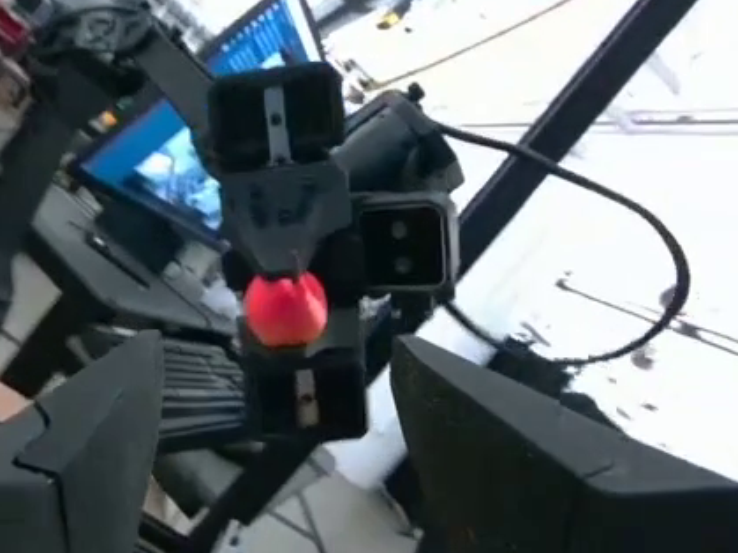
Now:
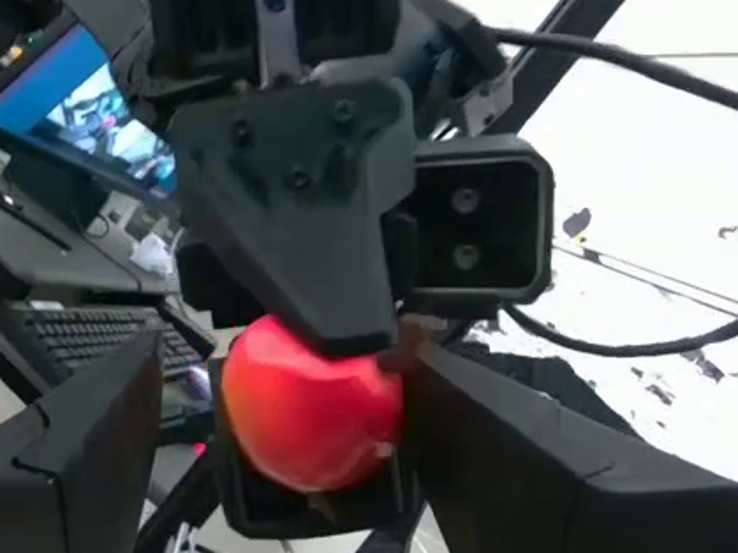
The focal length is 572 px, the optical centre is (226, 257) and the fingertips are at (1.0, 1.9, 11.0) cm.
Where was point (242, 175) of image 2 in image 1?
[252, 211]
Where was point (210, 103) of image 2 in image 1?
[239, 173]
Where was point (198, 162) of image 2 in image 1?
[231, 205]
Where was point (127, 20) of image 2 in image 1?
[201, 104]
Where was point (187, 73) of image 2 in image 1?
[229, 157]
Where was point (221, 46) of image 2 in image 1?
[251, 140]
